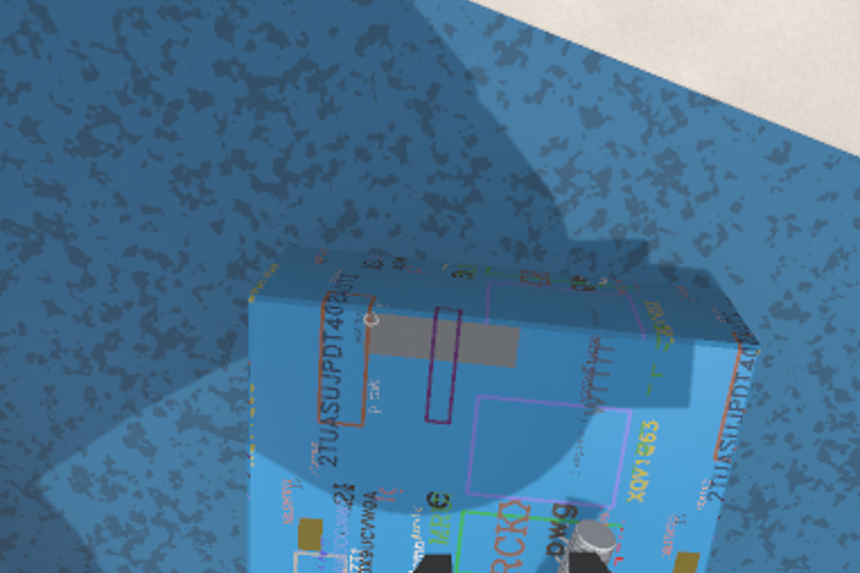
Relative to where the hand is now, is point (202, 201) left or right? Left
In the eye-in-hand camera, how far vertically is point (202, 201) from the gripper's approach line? Up: 3.7 centimetres
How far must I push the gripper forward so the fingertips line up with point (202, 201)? 6.0 centimetres
